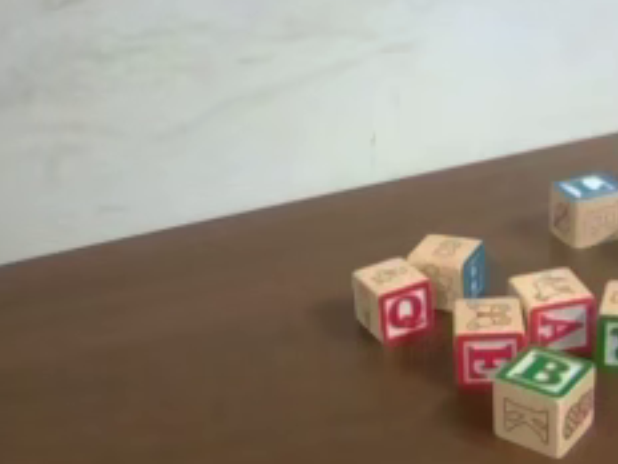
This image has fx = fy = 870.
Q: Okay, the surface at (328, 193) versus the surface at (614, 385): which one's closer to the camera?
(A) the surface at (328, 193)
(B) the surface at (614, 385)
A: B
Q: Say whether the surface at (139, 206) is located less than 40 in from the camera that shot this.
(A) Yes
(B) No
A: A
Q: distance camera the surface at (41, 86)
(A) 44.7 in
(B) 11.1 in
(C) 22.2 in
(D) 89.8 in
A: C
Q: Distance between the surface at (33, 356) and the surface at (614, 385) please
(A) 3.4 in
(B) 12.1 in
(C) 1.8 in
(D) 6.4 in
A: B
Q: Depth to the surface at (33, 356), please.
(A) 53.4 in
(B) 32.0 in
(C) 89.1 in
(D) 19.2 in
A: D
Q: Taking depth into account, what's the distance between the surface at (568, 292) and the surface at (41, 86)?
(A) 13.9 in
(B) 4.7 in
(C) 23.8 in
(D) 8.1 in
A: A
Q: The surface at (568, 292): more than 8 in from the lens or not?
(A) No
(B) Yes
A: B
